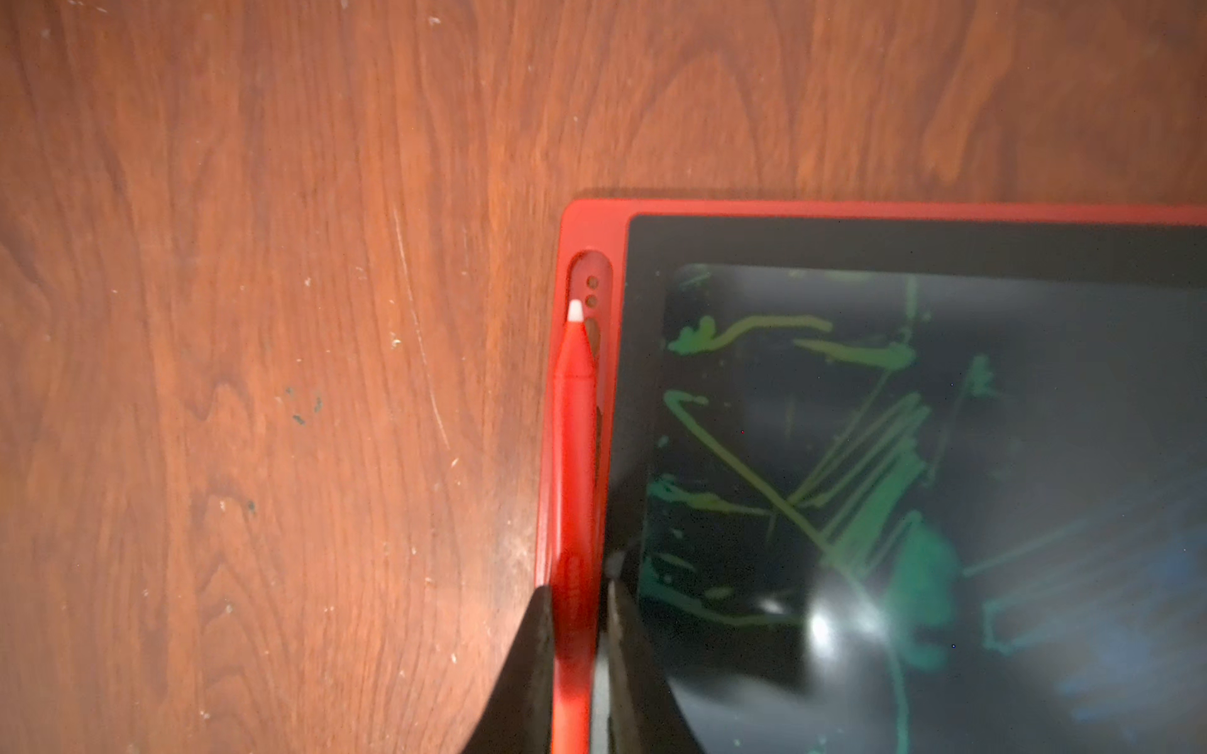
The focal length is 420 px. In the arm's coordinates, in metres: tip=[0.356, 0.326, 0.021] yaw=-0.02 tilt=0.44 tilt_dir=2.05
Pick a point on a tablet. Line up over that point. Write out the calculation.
Tablet: pixel (916, 212)
Going straight down, the gripper lands at: (587, 612)
Offset right in the picture ≈ 0.060 m
Offset up in the picture ≈ 0.080 m
Picture right, in the arm's axes = (cos(yaw), sin(yaw)) = (cos(-0.02), sin(-0.02)) = (1.000, -0.020)
Picture up, in the arm's axes = (-sin(yaw), cos(yaw)) = (0.020, 1.000)
Move = offset right × picture right + offset up × picture up = 0.060 × (1.000, -0.020) + 0.080 × (0.020, 1.000) = (0.062, 0.079) m
Goal = tip + move = (0.356, 0.326) + (0.062, 0.079) = (0.418, 0.405) m
Distance to move = √(0.062² + 0.079²) = 0.100 m
Lined up already (within 0.02 m)? 0.100 ≥ 0.02, so no
